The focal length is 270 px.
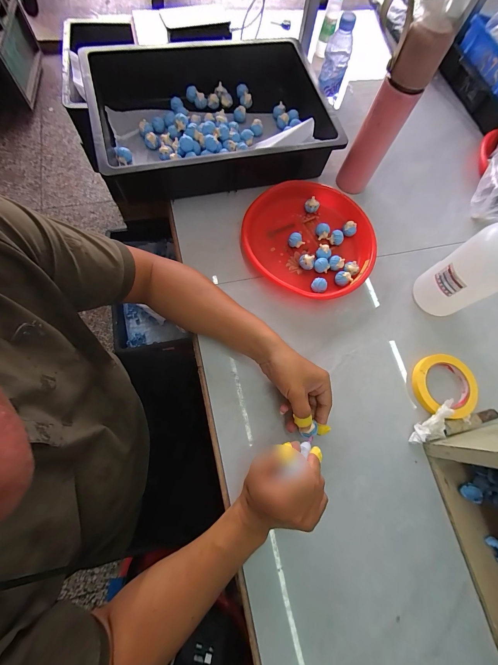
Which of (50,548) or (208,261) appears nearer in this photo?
(50,548)

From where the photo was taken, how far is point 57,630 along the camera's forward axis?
25.5 centimetres

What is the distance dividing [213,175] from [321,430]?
483 millimetres

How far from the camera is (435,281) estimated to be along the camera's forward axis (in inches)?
18.43

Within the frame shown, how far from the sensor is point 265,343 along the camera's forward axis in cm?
39.9

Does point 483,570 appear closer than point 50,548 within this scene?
No

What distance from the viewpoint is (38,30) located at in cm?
150.0

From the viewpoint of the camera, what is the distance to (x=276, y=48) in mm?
579

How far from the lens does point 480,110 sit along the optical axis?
673mm

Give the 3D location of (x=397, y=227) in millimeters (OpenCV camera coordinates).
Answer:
(314, -221, 577)

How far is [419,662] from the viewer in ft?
1.211

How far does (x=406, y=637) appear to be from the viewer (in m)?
0.371

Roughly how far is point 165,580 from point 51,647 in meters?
0.130

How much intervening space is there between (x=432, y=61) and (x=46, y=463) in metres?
0.693

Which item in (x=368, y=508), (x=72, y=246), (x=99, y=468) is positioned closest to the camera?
(x=72, y=246)

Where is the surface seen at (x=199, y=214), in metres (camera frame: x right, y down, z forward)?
(-0.100, -0.237, 0.548)

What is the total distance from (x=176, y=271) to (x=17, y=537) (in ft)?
1.128

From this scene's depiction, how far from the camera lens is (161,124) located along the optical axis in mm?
561

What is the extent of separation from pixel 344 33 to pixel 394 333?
613 millimetres

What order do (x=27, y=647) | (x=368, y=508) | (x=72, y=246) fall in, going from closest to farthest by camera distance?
(x=27, y=647) < (x=72, y=246) < (x=368, y=508)

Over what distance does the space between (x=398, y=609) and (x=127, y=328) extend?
1.140 m

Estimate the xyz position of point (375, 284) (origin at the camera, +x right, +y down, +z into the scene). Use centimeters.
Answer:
(25.0, -9.5, 53.8)

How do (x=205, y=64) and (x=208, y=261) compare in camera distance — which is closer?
(x=208, y=261)
